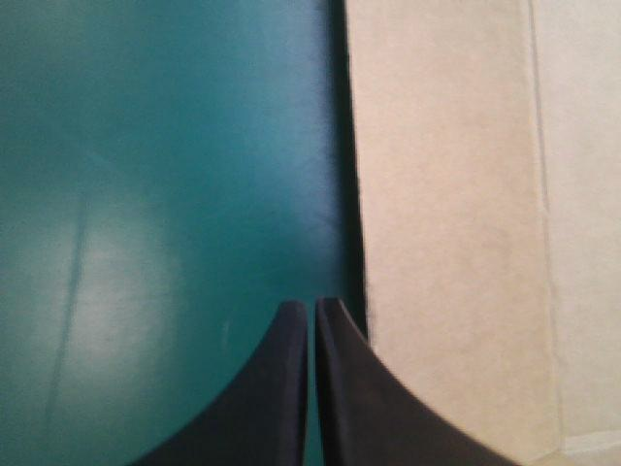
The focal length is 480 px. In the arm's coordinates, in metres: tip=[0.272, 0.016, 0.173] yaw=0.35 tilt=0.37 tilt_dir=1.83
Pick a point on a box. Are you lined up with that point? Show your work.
Box: pixel (446, 194)
Going straight down, the gripper lands at: (302, 278)
Gap right in the image ≈ 0.069 m
Gap up in the image ≈ 0.037 m
Image right, in the arm's axes = (cos(yaw), sin(yaw)) = (cos(0.35), sin(0.35)) = (0.939, 0.343)
Image up, in the arm's axes = (-sin(yaw), cos(yaw)) = (-0.343, 0.939)
Move = gap right × image right + gap up × image up = 0.069 × (0.939, 0.343) + 0.037 × (-0.343, 0.939) = (0.052, 0.058) m
Goal = tip + move = (0.272, 0.016) + (0.052, 0.058) = (0.324, 0.074) m
Distance to move = √(0.052² + 0.058²) = 0.078 m
Lined up (within 0.02 m)? 0.078 ≥ 0.02, so no
